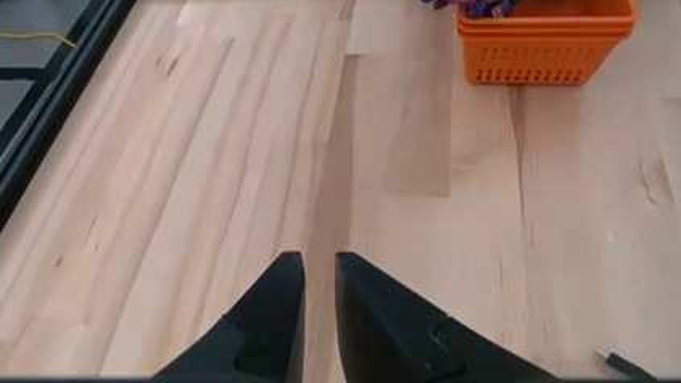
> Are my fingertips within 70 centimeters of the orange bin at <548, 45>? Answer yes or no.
yes
